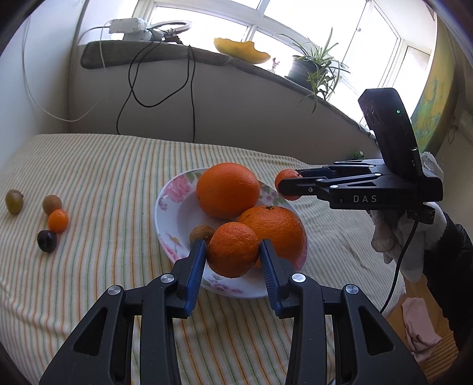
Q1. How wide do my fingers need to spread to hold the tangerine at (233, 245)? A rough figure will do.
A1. 3 centimeters

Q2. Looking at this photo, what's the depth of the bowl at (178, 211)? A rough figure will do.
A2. 19 centimeters

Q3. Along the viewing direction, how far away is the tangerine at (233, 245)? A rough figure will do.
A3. 10 centimeters

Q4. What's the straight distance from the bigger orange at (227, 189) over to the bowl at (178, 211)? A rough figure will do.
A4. 6 centimeters

